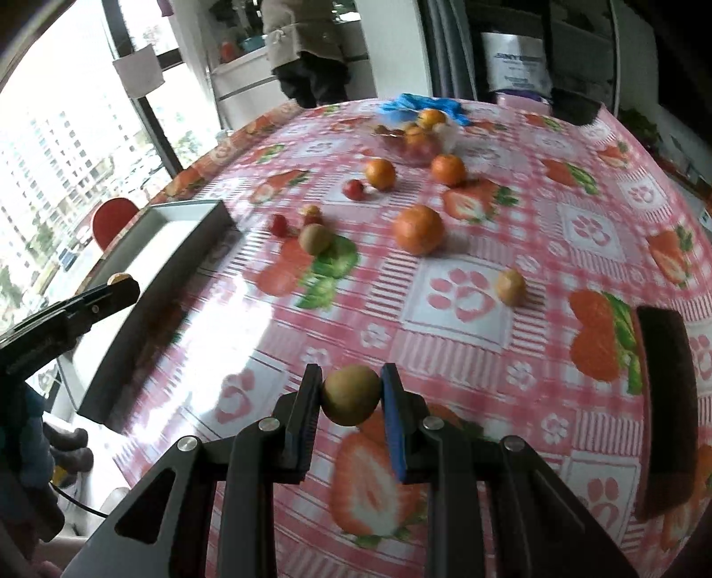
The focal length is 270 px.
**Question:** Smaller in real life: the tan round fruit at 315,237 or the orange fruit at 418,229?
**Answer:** The tan round fruit.

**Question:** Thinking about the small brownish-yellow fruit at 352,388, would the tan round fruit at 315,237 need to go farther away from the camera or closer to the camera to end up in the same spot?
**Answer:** Closer.

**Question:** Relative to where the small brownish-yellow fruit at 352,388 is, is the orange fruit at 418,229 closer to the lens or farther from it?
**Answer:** Farther.

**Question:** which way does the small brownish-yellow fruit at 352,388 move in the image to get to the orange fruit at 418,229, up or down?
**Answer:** Up.

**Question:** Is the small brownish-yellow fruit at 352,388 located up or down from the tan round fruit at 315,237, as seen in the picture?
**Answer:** Down.

